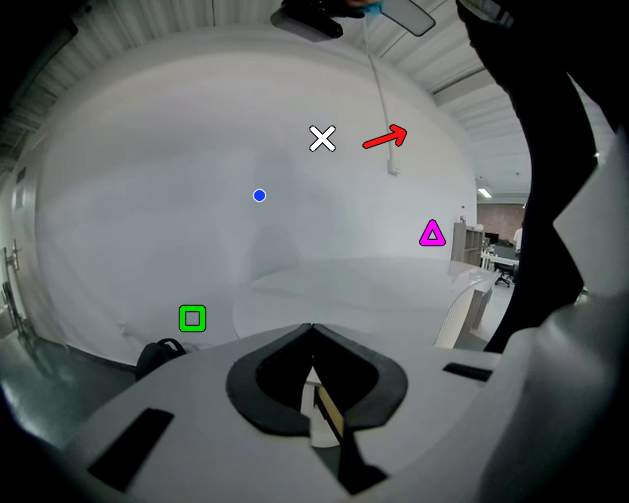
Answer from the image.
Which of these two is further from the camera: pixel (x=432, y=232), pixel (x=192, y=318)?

It would be pixel (x=432, y=232).

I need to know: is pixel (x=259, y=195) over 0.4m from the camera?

yes

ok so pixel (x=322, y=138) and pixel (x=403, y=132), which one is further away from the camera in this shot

Pixel (x=403, y=132), I'd say.

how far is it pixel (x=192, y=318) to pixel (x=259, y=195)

The distance is about 0.655m.

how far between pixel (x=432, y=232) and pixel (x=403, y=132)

I get 0.800m.

